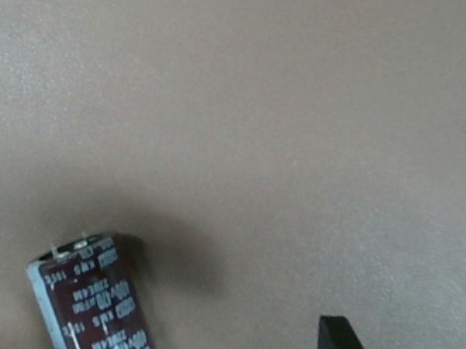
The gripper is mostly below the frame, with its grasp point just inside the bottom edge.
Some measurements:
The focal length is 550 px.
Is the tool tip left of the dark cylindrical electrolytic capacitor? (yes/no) no
